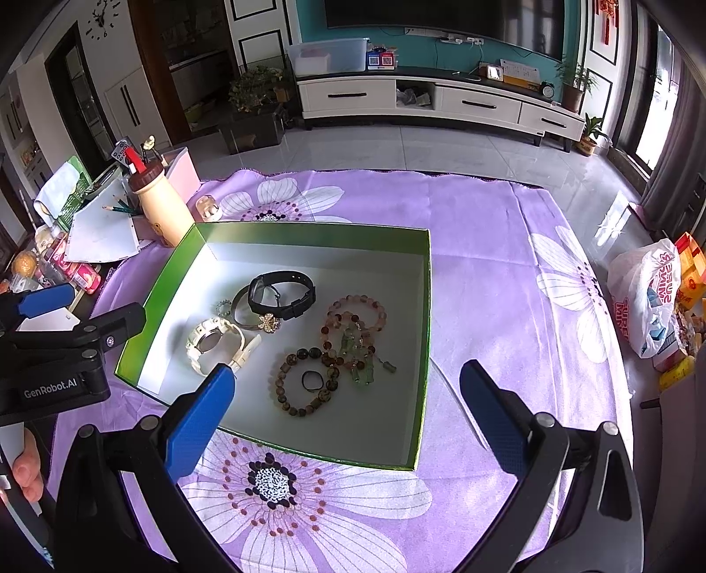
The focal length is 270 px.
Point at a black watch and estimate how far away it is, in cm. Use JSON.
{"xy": [287, 311], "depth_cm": 26.6}
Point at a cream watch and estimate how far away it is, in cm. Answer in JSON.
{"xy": [207, 335], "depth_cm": 24.4}
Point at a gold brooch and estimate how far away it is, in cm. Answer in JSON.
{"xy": [268, 323], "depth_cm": 26.6}
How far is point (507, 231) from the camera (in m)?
0.339
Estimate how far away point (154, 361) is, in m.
0.236
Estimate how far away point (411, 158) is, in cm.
129.8
